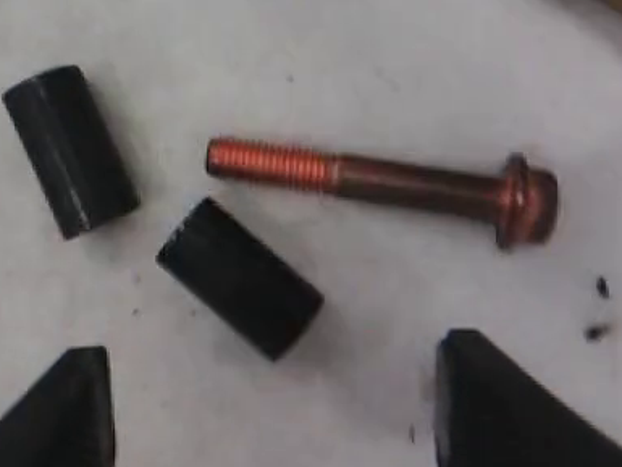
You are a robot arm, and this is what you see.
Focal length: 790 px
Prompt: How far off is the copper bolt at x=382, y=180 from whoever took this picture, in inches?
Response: 6.3 inches

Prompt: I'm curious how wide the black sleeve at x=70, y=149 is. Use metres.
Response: 0.016 metres

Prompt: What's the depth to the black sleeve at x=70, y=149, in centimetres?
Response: 15.3 centimetres

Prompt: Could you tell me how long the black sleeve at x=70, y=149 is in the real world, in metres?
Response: 0.031 metres

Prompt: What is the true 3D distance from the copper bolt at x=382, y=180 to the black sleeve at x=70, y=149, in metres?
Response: 0.062 metres

